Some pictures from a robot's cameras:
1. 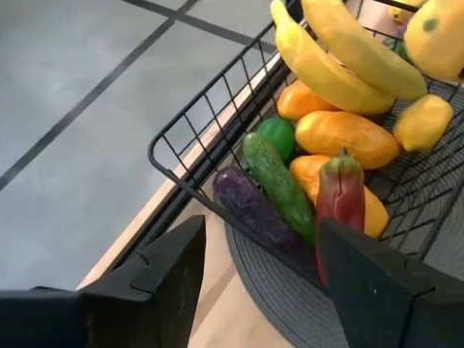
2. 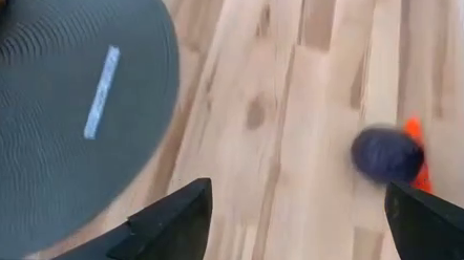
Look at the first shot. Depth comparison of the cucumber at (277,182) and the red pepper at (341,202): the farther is the cucumber.
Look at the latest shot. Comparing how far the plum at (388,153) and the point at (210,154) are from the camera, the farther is the point at (210,154).
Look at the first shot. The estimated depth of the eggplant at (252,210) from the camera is 28.4 centimeters.
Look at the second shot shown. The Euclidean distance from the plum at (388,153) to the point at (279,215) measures 11.4 centimeters.
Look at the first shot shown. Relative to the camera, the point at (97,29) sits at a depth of 202.4 centimeters.
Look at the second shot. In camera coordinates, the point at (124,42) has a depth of 36.7 centimeters.
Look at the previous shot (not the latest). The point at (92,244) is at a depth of 131.4 centimeters.
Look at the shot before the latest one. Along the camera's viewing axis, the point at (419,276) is 6.5 centimeters out.
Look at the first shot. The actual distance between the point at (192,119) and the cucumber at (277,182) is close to 127.7 centimeters.
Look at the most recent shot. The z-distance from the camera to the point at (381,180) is 29.6 centimeters.
